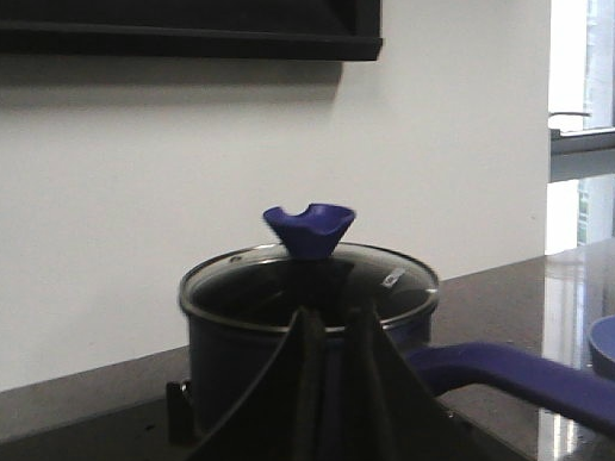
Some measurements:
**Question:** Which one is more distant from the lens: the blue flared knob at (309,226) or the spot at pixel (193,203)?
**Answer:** The spot at pixel (193,203).

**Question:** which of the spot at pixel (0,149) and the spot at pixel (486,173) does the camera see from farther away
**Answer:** The spot at pixel (486,173).

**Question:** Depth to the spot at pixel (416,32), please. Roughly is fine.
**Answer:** 28 in.

